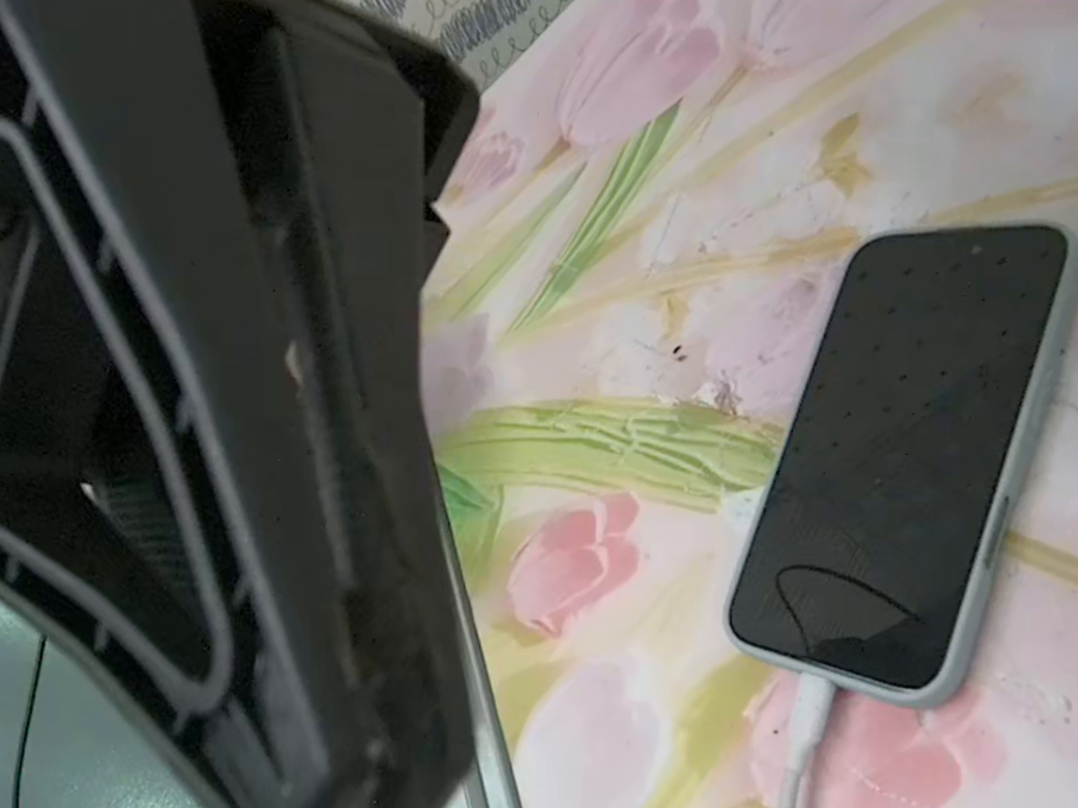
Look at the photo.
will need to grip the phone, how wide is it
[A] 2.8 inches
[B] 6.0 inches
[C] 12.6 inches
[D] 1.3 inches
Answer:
A
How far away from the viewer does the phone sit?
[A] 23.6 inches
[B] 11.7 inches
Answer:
B
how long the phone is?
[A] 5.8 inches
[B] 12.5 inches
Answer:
A
